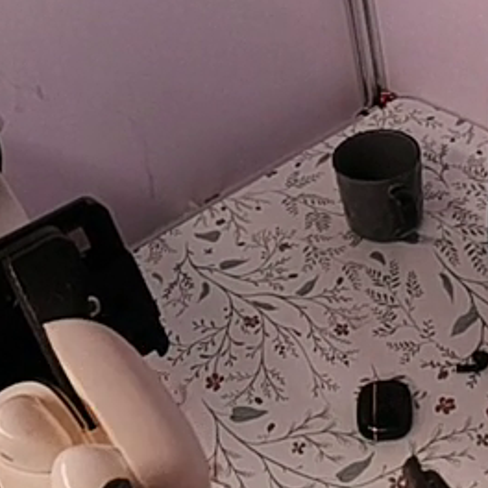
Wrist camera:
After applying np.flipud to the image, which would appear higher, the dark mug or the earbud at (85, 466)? the earbud
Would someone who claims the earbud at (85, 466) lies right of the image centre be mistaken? yes
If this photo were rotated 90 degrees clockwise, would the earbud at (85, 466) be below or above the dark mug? above
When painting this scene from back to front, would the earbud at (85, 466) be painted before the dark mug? no
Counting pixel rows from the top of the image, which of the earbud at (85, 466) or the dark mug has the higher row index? the earbud
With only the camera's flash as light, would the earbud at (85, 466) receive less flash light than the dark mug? no
